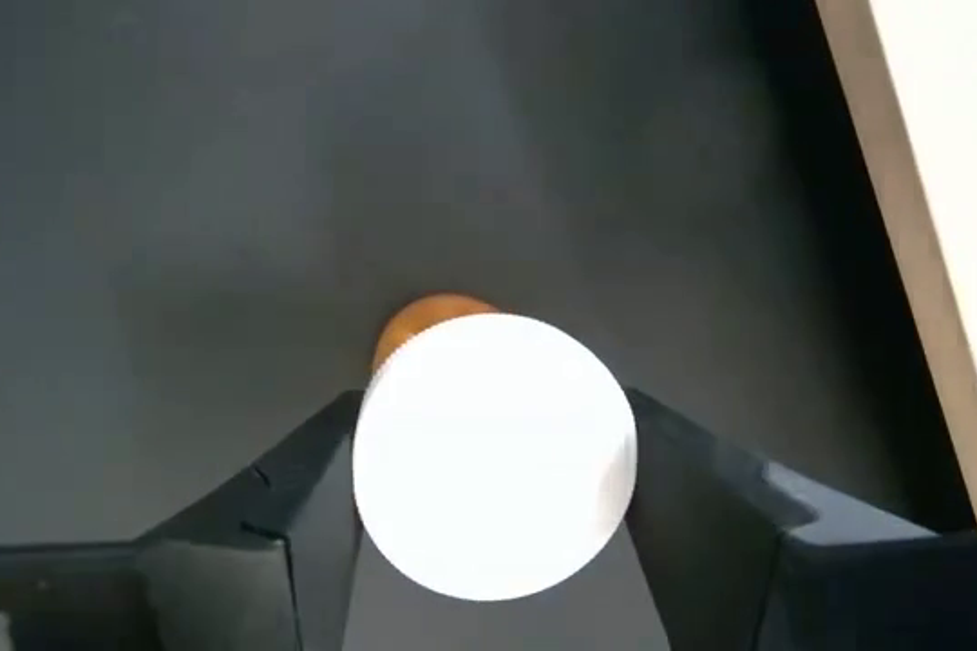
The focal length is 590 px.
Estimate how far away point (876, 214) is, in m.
0.162
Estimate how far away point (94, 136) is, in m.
0.136
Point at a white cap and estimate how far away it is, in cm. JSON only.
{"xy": [494, 451], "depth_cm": 8.8}
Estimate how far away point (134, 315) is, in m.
0.143
